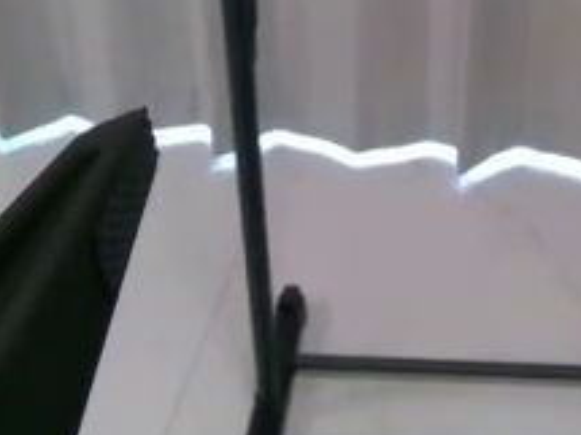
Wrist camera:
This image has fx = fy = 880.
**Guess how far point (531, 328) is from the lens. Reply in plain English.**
Point (531, 328) is at a depth of 44.3 inches.

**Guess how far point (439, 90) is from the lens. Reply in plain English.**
Point (439, 90) is at a depth of 55.1 inches.

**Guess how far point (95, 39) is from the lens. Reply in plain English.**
Point (95, 39) is at a depth of 57.9 inches.

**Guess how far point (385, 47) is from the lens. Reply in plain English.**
Point (385, 47) is at a depth of 54.1 inches.

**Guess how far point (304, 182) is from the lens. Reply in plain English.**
Point (304, 182) is at a depth of 56.1 inches.

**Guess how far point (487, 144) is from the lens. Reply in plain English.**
Point (487, 144) is at a depth of 55.8 inches.

